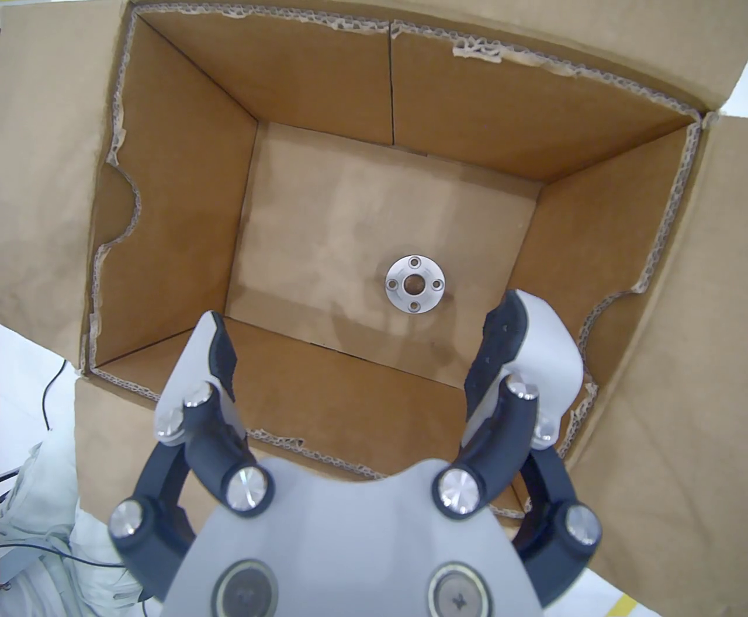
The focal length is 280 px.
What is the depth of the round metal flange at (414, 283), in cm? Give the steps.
True span ≈ 5.6 cm
Edges: (386, 275), (443, 293)
Apparent span = √((443 − 386)² + (293 − 275)²) = 60 px
Distance = focal length × true span ÷ apparent span = 280 × 5.6 ÷ 60 = 26.1 cm
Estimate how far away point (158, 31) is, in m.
0.152
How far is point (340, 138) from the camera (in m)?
0.274
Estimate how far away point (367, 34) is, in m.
0.125
